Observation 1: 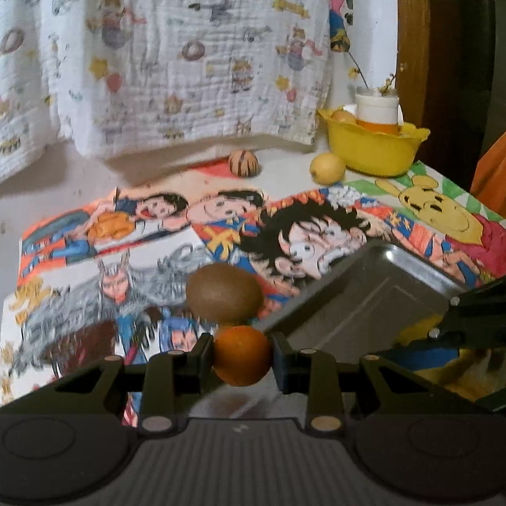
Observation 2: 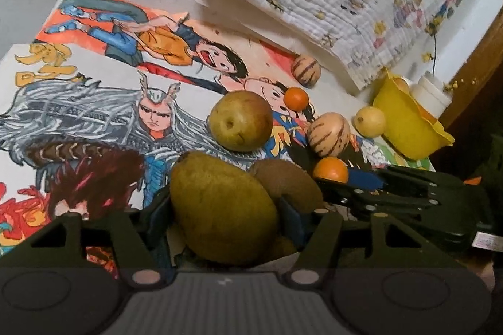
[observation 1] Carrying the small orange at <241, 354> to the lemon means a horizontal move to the right in the frame.
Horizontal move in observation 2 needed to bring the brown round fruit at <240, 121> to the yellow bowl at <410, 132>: right.
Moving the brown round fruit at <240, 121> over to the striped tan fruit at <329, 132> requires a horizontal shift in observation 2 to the right.
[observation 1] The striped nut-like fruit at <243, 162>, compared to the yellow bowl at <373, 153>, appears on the left side in the image.
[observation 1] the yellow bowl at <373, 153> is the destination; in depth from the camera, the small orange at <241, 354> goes farther
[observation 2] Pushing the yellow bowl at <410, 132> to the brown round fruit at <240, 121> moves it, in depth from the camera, closer
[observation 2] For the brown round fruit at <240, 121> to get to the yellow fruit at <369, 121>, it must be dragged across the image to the right.
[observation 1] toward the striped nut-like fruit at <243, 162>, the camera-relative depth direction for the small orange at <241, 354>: farther
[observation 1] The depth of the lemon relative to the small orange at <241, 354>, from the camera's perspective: farther.
